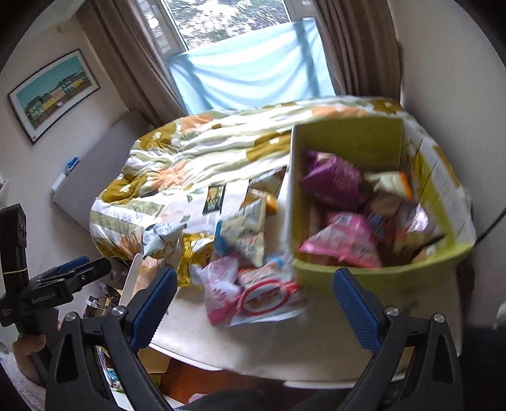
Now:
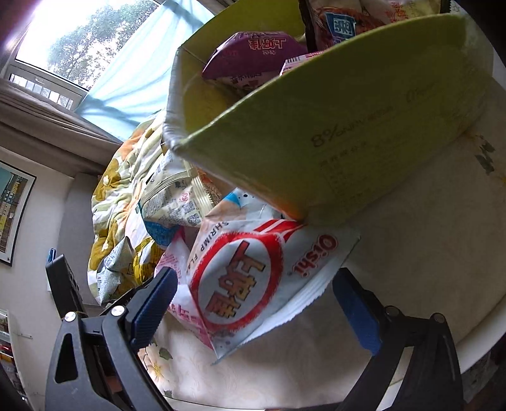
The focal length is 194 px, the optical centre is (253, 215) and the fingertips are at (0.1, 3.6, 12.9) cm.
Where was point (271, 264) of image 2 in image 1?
[284, 298]
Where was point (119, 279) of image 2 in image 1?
[163, 246]
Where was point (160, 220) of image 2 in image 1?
[230, 243]
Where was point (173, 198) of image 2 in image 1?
[245, 237]
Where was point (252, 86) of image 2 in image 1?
[319, 200]
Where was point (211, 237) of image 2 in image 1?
[268, 276]
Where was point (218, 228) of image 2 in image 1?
[272, 274]
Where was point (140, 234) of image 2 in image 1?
[194, 226]
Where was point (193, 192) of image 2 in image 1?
[256, 240]
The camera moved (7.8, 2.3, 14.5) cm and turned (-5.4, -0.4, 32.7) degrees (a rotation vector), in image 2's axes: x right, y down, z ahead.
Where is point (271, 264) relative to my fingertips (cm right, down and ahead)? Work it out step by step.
Same point in image 1: (284, 298)
Lens distortion: too large to triangulate
Depth by eye ≈ 9.8 cm
Right of the camera = (x - centre x) * depth / focal length = (271 - 253) * 9.8 / 194 = 0.9 cm
Down from the camera = (y - centre y) * depth / focal length = (264 - 215) * 9.8 / 194 = 2.5 cm
From the fingertips = (right, down, depth) - fingertips = (0.9, 2.5, 9.8) - (0.1, 3.6, 12.9) = (0.8, -1.1, -3.1) cm
Would closing now pinch that exact spot? no
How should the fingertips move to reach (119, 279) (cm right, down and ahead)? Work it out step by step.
Same point in image 1: (163, 246)
Lens distortion: too large to triangulate
Depth by eye ≈ 23.8 cm
Right of the camera ≈ -20.9 cm
Down from the camera ≈ 10.0 cm
From the fingertips = (right, down, depth) - fingertips = (-20.9, 10.0, 23.8) - (0.1, 3.6, 12.9) = (-21.0, 6.4, 10.9) cm
Would closing now pinch that exact spot? no
